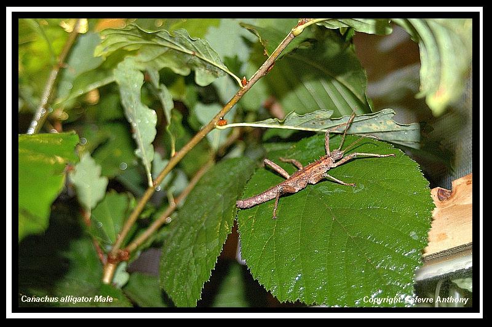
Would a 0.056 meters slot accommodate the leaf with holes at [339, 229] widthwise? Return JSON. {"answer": false}
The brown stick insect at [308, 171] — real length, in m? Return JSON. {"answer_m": 0.083}
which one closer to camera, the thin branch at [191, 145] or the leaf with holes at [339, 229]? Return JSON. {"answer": "leaf with holes"}
